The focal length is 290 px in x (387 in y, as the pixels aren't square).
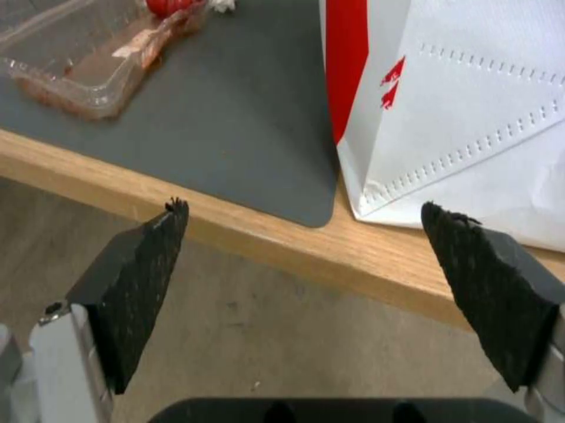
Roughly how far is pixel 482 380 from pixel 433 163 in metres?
1.054

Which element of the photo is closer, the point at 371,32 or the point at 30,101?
the point at 371,32

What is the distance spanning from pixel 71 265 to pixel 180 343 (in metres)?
0.467

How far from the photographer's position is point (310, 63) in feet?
1.091

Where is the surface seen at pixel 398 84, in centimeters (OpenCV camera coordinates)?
(6.5, -5.4, 16.2)

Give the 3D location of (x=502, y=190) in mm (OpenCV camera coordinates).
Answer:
(142, -10, 185)

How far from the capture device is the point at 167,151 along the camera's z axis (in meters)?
0.238

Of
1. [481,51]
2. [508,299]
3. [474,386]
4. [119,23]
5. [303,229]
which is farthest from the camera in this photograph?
[474,386]

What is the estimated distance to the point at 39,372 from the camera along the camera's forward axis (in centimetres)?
6.3

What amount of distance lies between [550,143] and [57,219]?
1.358 meters

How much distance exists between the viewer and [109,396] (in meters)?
0.075

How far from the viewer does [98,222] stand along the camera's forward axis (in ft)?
3.562

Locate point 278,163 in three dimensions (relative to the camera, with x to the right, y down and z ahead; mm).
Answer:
(-5, -29, 239)

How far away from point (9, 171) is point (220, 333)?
2.432ft

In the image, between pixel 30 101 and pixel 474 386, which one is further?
pixel 474 386

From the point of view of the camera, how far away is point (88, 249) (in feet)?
3.362

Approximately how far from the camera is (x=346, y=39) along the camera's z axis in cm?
18.4

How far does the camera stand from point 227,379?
83.5 cm

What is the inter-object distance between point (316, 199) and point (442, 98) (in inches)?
3.78

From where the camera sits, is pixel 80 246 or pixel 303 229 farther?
pixel 80 246

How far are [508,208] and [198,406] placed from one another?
0.218 m

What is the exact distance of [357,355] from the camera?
3.054 ft

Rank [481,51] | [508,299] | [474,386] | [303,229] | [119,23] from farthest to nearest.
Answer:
[474,386], [119,23], [303,229], [481,51], [508,299]
